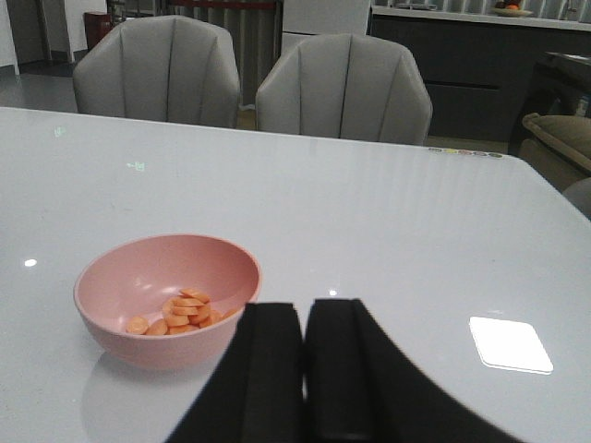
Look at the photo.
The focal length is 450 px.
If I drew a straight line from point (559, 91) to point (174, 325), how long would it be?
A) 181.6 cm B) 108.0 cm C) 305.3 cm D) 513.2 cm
A) 181.6 cm
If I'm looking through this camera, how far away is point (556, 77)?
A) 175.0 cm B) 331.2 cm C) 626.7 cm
A) 175.0 cm
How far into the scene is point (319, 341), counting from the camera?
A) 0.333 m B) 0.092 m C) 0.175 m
B) 0.092 m
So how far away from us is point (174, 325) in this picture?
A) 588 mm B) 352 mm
B) 352 mm
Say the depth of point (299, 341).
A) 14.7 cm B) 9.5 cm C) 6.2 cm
B) 9.5 cm
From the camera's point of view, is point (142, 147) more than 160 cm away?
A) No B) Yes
A) No
